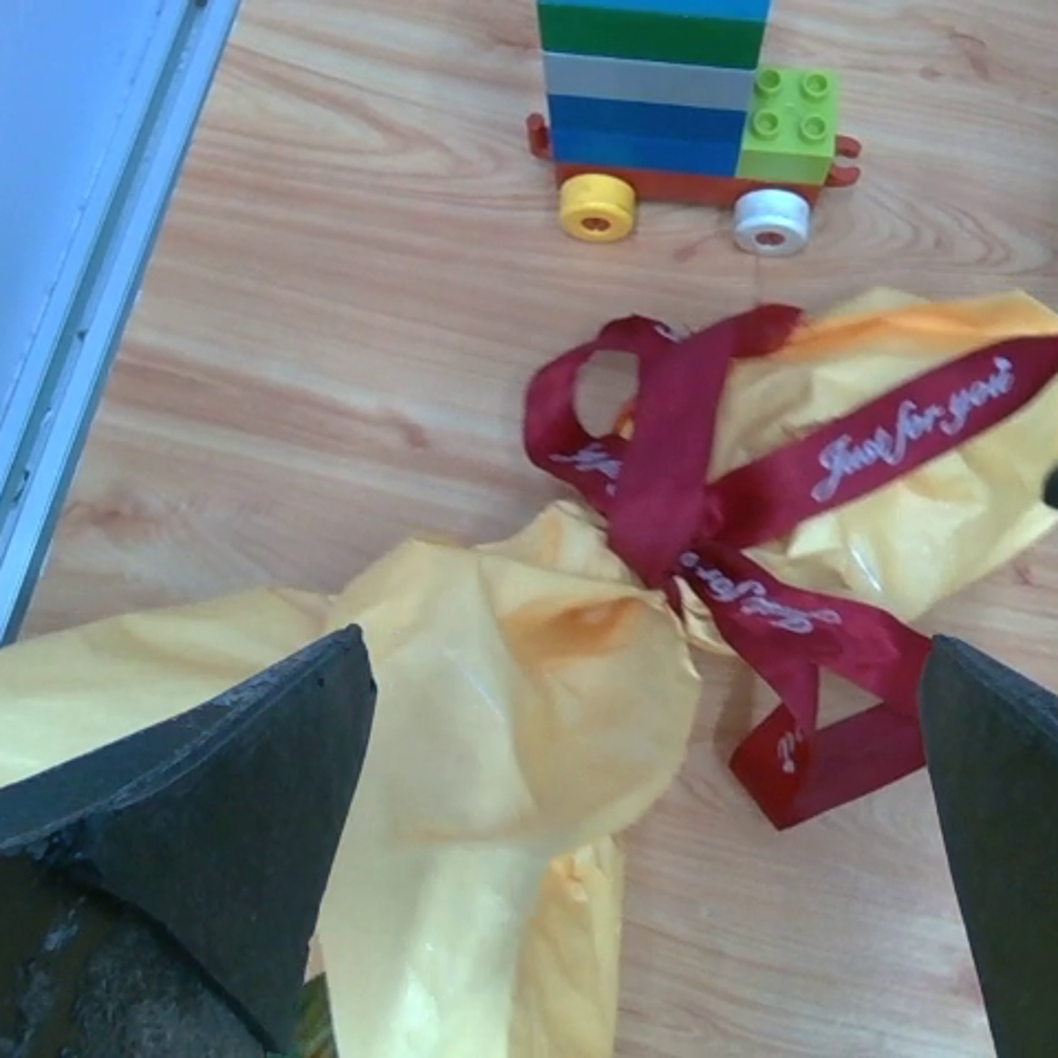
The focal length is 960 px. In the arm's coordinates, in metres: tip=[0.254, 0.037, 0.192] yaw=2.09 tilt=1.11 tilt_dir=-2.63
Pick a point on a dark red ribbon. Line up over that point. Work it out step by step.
Dark red ribbon: pixel (686, 519)
Where the gripper would land: (638, 695)
Gap right in the picture ≈ 0.014 m
Gap up in the picture ≈ 0.051 m
Picture right, in the arm's axes = (cos(yaw), sin(yaw)) = (cos(2.09), sin(2.09)) = (-0.496, 0.868)
Picture up, in the arm's axes = (-sin(yaw), cos(yaw)) = (-0.868, -0.496)
Move = gap right · picture right + gap up · picture up = 0.014 · (-0.496, 0.868) + 0.051 · (-0.868, -0.496) = (-0.051, -0.013) m
New position = tip + move = (0.254, 0.037) + (-0.051, -0.013) = (0.203, 0.024) m
Length of the move = √((-0.051)² + (-0.013)²) = 0.053 m
Lined up before the move (within 0.02 m)? 0.053 ≥ 0.02, so no
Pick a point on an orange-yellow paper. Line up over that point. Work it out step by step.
Orange-yellow paper: pixel (530, 651)
Where the gripper would land: (638, 695)
Gap right in the picture ≈ -0.030 m
Gap up in the picture ≈ 0.012 m
Picture right, in the arm's axes = (cos(yaw), sin(yaw)) = (cos(2.09), sin(2.09)) = (-0.496, 0.868)
Picture up, in the arm's axes = (-sin(yaw), cos(yaw)) = (-0.868, -0.496)
Move = gap right · picture right + gap up · picture up = -0.030 · (-0.496, 0.868) + 0.012 · (-0.868, -0.496) = (0.004, -0.032) m
New position = tip + move = (0.254, 0.037) + (0.004, -0.032) = (0.258, 0.005) m
Length of the move = √(0.004² + (-0.032)²) = 0.032 m
Lined up before the move (within 0.02 m)? 0.032 ≥ 0.02, so no
